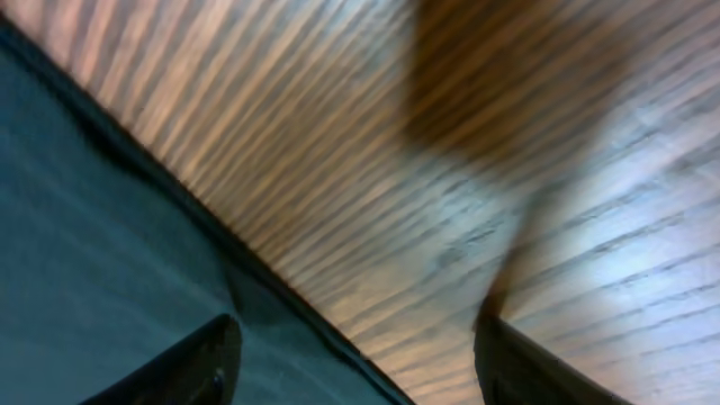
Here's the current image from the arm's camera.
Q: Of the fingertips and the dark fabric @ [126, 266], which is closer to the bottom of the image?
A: The fingertips
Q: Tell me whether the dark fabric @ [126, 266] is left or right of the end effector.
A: Left
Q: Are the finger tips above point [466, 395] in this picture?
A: Yes
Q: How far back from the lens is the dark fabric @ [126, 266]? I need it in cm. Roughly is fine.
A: About 10 cm
